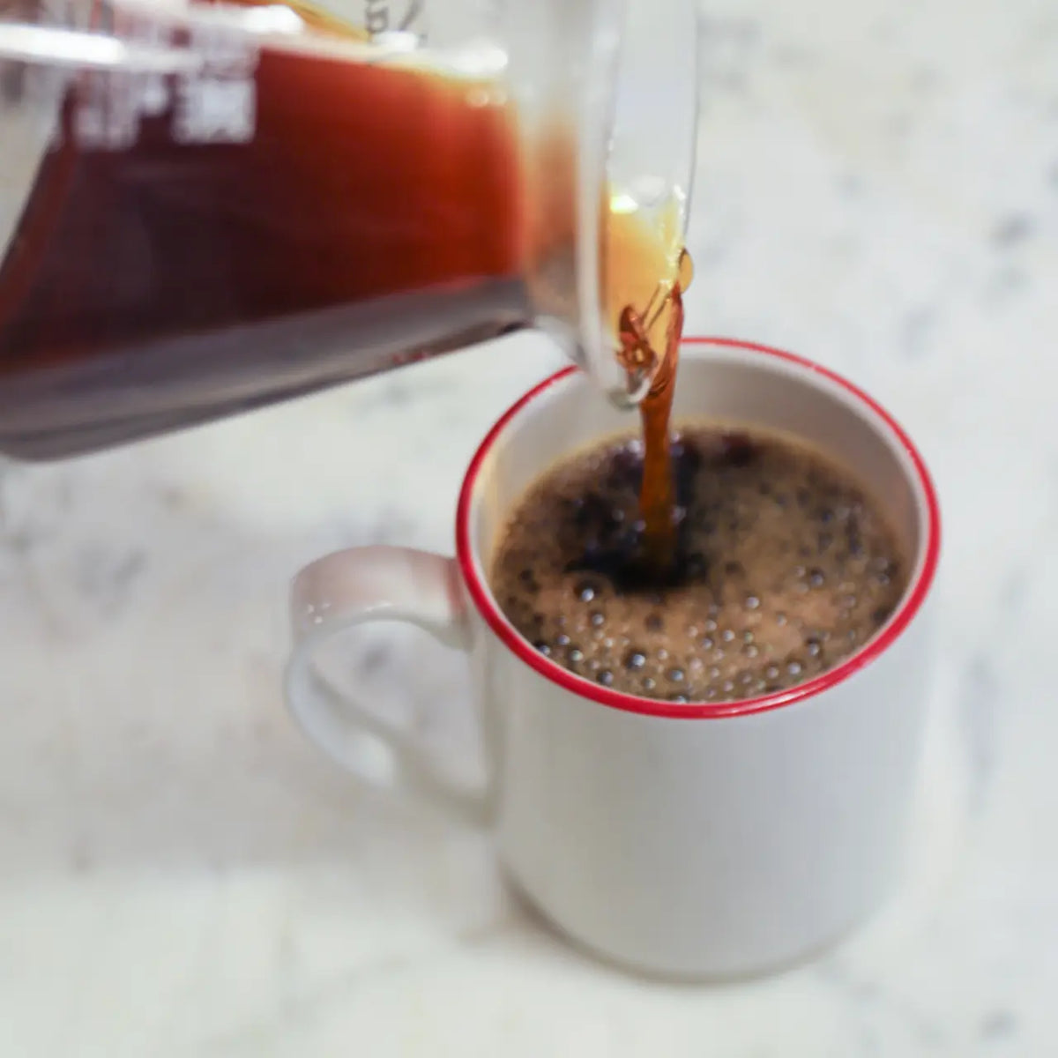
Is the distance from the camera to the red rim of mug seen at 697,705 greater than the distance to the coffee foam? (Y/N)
N
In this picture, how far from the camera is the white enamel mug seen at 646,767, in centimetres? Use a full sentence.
From the look of it, the white enamel mug seen at 646,767 is 39.0 cm from the camera.
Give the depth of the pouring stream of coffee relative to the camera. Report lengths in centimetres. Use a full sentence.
The pouring stream of coffee appears at a camera distance of 41.1 cm.
